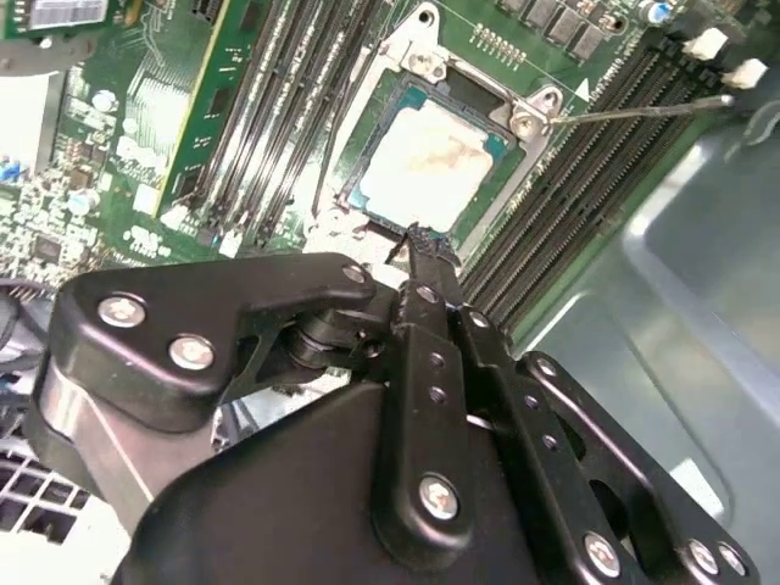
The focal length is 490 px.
Jaw opening for the cpu? Round it. Don't use digits. Answer: four centimetres
How far into the scene is the cover, counting from the camera? Round it. Don't use digits. Answer: seventeen centimetres
